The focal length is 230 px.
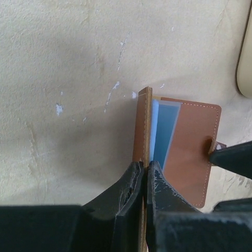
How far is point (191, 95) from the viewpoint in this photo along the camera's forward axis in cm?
26.2

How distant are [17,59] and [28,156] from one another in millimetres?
69

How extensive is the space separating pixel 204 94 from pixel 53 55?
18.2 centimetres

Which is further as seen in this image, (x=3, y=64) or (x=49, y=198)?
(x=49, y=198)

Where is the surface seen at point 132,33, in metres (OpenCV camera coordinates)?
(0.006, -0.083, 0.204)

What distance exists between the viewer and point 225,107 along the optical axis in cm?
30.5

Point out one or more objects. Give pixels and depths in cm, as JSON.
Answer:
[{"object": "card holder", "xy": [189, 142], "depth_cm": 20.5}]

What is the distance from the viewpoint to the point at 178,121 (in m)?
0.203

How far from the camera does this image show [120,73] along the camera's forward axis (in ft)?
0.674

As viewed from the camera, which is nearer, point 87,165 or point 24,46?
point 24,46

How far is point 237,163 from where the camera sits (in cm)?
18.8

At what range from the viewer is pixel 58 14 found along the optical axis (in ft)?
0.557

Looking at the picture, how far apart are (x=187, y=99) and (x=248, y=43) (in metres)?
0.124

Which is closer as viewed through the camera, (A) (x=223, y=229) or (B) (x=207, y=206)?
(A) (x=223, y=229)

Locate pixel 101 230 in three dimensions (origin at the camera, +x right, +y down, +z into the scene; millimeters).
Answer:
(-5, 20, 44)

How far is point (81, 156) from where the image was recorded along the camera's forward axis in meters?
0.202

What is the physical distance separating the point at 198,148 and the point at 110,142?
0.082 m

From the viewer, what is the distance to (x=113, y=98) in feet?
0.680
